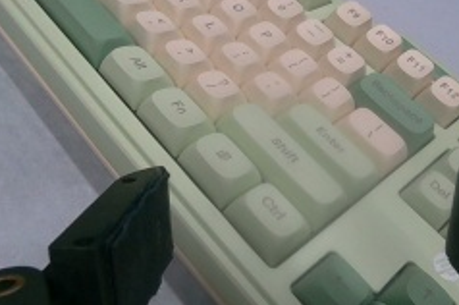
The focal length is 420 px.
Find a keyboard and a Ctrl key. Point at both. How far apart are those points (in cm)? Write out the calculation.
Keyboard: at (224, 76), depth ≈ 15.3 cm
Ctrl key: at (267, 221), depth ≈ 12.4 cm
Gap across the image ≈ 5.3 cm
Depth gap = 15.3 - 12.4 = 2.9 cm
Straight-line distance = sqrt(gap across the image^2 + depth gap^2) = sqrt(5.3^2 + 2.9^2) = 6.0 cm
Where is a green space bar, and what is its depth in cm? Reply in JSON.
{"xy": [85, 22], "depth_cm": 15.1}
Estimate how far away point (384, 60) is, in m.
0.185
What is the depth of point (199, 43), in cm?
16.4
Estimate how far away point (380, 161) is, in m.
0.153
